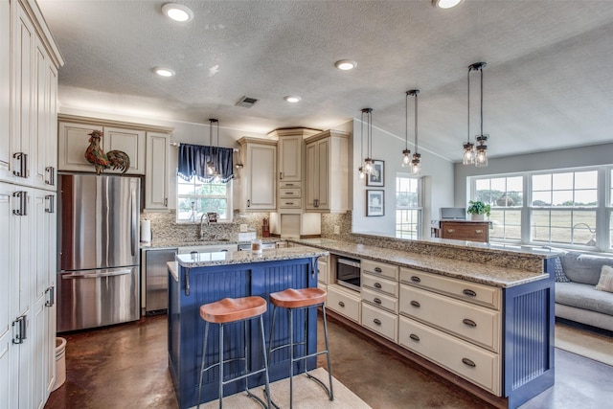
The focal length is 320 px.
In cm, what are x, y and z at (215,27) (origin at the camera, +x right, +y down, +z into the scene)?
(-64, -123, 222)

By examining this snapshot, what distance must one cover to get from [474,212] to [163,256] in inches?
184

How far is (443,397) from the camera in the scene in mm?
2348

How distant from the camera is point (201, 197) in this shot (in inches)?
190

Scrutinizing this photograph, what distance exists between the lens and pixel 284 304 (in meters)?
2.16

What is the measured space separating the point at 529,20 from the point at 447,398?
106 inches

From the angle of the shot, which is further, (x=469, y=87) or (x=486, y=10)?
(x=469, y=87)

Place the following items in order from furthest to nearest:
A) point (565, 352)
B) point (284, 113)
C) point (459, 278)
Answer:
point (284, 113), point (565, 352), point (459, 278)

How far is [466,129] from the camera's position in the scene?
428 cm

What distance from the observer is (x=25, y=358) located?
1732 mm

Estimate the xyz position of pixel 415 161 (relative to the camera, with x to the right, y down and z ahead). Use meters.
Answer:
(1.08, -0.43, 3.16)

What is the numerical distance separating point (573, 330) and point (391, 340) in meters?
2.13

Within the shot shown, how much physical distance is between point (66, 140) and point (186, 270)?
269cm

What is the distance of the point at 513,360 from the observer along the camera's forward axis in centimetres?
218

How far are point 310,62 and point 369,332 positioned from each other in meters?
2.71

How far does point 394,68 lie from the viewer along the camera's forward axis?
2.88m

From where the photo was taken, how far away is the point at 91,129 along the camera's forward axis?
12.4 ft

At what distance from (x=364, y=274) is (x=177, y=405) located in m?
2.02

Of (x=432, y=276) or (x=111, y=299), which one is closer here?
(x=432, y=276)

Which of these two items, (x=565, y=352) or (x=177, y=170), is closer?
(x=565, y=352)

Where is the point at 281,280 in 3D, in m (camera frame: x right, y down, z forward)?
(-0.21, 0.62, 2.61)

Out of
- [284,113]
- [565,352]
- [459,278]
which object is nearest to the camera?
[459,278]

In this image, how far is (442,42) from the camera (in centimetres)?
242
